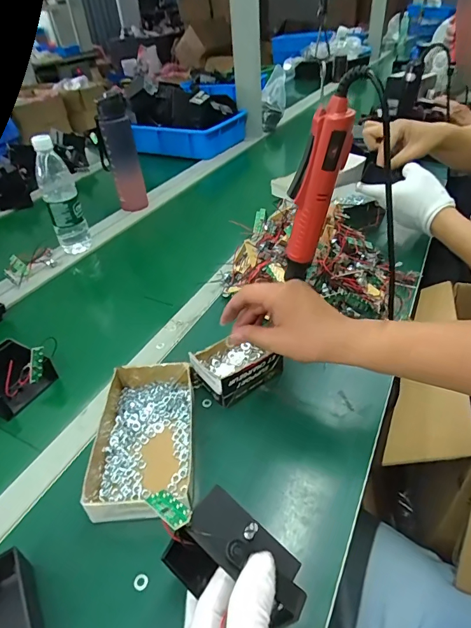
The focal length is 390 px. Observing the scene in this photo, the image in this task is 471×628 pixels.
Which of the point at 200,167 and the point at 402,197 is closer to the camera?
the point at 402,197

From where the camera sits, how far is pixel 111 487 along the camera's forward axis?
1.357ft

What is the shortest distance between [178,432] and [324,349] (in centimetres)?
19.5

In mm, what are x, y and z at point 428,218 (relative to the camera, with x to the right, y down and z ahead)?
(331, -163, 675)

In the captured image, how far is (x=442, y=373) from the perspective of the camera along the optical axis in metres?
0.39

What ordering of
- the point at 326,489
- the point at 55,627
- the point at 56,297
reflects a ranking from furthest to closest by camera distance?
the point at 56,297, the point at 326,489, the point at 55,627

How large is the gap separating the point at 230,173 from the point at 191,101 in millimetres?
275

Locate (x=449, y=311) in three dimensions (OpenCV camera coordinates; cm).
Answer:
(37.4, -0.5, 68.9)

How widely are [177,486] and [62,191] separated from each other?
623mm

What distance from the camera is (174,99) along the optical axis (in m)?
1.21

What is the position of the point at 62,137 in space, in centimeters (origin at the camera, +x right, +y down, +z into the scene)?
(-55.0, -55.8, 125.1)

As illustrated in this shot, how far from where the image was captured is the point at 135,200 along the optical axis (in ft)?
3.17

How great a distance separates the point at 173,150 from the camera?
4.188ft

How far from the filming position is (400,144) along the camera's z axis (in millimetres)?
785

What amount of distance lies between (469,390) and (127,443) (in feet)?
1.21

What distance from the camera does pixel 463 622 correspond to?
438mm

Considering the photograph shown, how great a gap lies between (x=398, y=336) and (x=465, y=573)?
1.029 feet

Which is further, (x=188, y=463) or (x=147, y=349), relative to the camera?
(x=147, y=349)

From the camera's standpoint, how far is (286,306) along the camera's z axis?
0.41m

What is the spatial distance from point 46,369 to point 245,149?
3.711ft

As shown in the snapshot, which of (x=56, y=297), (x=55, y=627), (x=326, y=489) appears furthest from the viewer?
(x=56, y=297)

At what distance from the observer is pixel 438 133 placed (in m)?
0.77

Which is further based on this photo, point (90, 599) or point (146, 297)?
point (146, 297)
